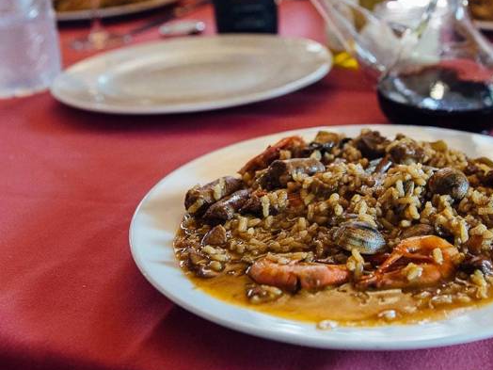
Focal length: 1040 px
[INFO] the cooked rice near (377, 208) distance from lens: 59 centimetres
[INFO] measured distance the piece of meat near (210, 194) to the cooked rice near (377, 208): 10 centimetres
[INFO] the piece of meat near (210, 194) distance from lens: 61 centimetres
